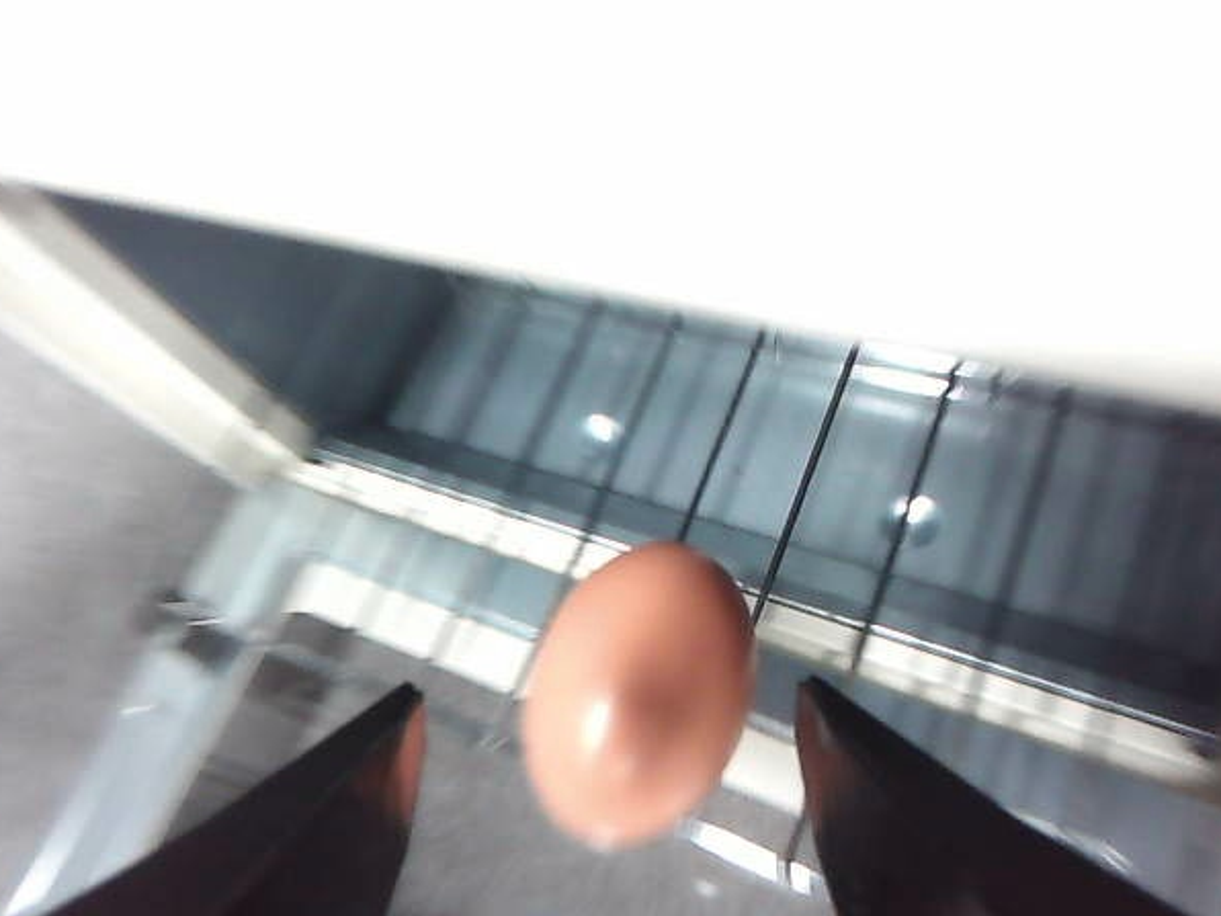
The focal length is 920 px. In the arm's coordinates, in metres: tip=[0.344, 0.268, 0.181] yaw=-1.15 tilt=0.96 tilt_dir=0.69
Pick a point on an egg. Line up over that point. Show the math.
Egg: at (640, 687)
Where the gripper would land: (805, 881)
Offset right in the picture ≈ -0.012 m
Offset up in the picture ≈ 0.020 m
Picture right, in the arm's axes = (cos(yaw), sin(yaw)) = (cos(-1.15), sin(-1.15)) = (0.408, -0.913)
Picture up, in the arm's axes = (-sin(yaw), cos(yaw)) = (0.913, 0.408)
Move = offset right × picture right + offset up × picture up = -0.012 × (0.408, -0.913) + 0.020 × (0.913, 0.408) = (0.013, 0.019) m
Goal = tip + move = (0.344, 0.268) + (0.013, 0.019) = (0.357, 0.287) m
Length of the move = √(0.013² + 0.019²) = 0.023 m
Lined up before moving (within 0.02 m)? 0.023 ≥ 0.02, so no
